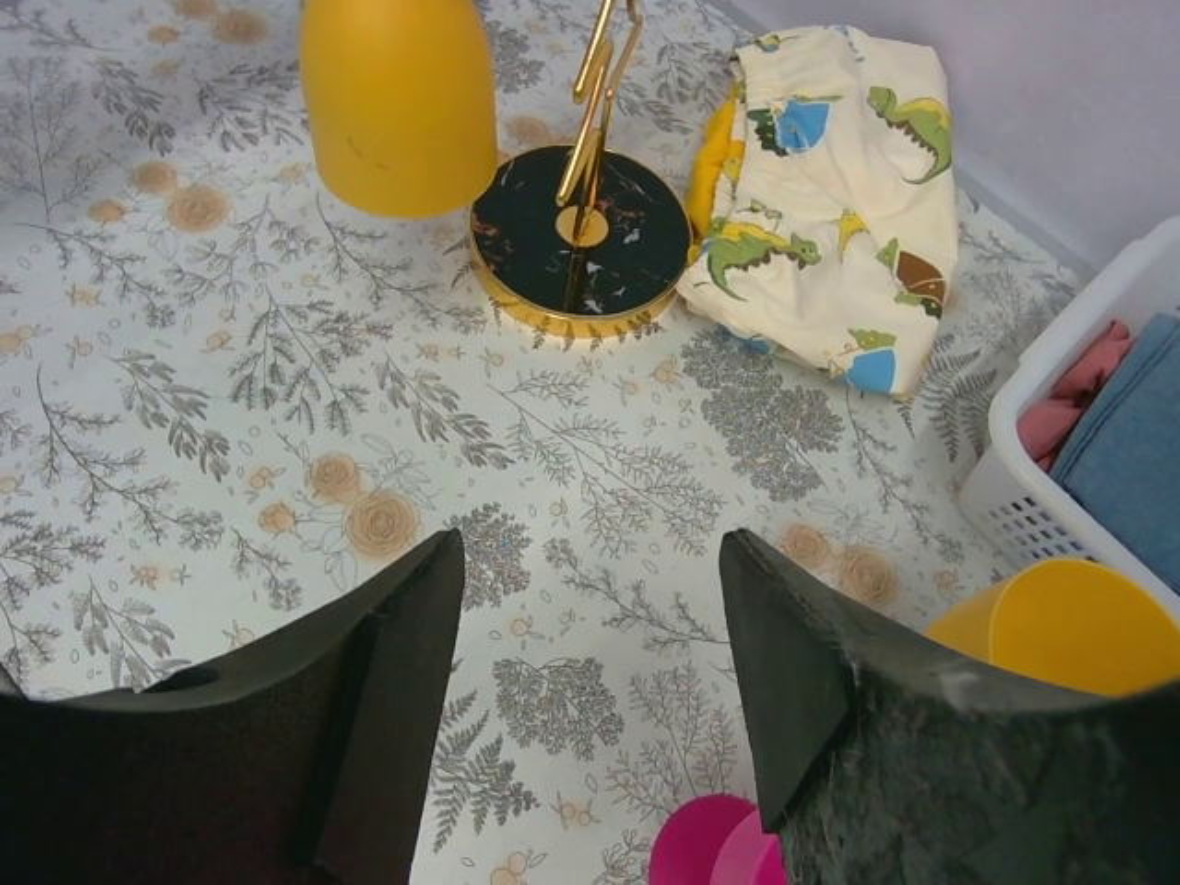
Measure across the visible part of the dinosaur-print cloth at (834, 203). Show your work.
Real size: about 17.5 cm
Endpoints: (715, 172), (955, 235)
Apparent size = sqrt((955 - 715)^2 + (235 - 172)^2) = 248 px
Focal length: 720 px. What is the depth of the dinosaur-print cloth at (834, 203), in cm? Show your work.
Depth = focal length * real size / apparent size = 720 * 17.5 / 248 = 50.8 cm
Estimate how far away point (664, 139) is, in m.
0.564
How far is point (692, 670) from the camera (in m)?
0.398
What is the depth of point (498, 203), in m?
0.489
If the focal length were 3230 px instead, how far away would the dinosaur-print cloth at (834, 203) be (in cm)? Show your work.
Depth = focal length * real size / apparent size = 3230 * 17.5 / 248 = 227.9 cm
